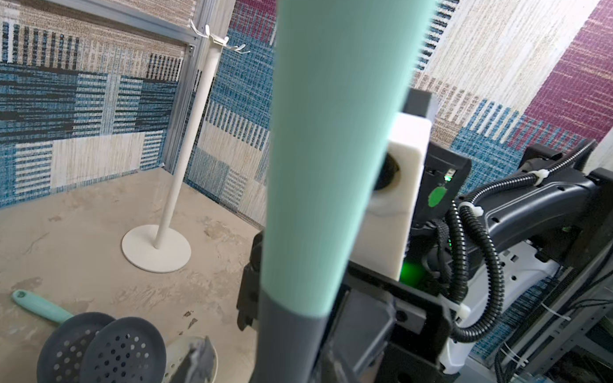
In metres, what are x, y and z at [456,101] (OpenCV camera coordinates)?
(0.305, -0.177, 0.663)

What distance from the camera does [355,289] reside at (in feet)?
0.442

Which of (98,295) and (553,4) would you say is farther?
(553,4)

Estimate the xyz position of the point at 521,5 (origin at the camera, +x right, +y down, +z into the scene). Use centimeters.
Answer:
(38.4, -31.8, 59.4)

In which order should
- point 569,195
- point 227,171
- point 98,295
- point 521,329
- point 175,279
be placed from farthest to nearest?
point 227,171 > point 521,329 > point 175,279 > point 98,295 > point 569,195

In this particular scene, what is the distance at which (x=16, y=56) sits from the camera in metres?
0.437

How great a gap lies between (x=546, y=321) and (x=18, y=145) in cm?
111.2

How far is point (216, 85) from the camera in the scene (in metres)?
0.825

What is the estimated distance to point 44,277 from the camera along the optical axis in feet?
1.386

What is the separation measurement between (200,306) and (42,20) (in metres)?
0.547

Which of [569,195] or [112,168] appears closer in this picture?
[569,195]

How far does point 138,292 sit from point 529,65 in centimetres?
81.6

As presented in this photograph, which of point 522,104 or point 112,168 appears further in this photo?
point 112,168

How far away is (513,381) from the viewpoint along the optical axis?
0.739m

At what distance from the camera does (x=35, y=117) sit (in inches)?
19.94

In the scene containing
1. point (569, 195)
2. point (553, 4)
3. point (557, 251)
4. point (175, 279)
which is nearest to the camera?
point (569, 195)

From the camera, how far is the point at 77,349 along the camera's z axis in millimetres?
344

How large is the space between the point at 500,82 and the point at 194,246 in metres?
0.705

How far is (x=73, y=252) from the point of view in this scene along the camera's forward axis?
1.592 feet

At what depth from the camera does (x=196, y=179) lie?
0.932 meters

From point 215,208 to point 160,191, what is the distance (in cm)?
15.7

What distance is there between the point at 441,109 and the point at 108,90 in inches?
29.38

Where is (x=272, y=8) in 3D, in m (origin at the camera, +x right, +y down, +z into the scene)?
(-0.089, -0.426, 0.724)
